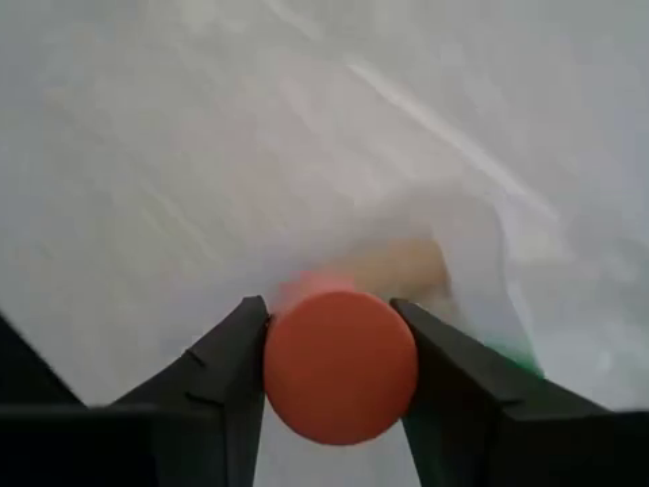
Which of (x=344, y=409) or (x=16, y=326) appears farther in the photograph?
(x=16, y=326)

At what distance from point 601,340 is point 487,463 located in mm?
203

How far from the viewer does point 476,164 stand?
24.3 centimetres

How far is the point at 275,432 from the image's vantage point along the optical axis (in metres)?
0.239

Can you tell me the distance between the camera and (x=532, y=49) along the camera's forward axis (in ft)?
0.804

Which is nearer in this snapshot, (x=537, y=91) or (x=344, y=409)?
(x=344, y=409)

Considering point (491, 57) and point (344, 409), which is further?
point (491, 57)

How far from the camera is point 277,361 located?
0.079 meters

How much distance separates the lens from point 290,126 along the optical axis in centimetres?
25.0

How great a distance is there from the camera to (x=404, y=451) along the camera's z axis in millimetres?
234

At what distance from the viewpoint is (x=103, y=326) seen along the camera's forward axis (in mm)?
249

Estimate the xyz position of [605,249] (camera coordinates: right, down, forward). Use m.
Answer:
(0.143, 0.003, 0.236)

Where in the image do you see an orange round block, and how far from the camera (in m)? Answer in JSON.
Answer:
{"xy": [340, 365], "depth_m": 0.080}

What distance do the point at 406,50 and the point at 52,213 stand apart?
232 mm

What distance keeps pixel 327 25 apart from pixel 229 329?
8.84 inches

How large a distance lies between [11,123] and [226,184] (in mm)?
149

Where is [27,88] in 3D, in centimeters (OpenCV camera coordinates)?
(-19.0, -9.9, 26.2)

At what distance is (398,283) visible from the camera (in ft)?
0.768
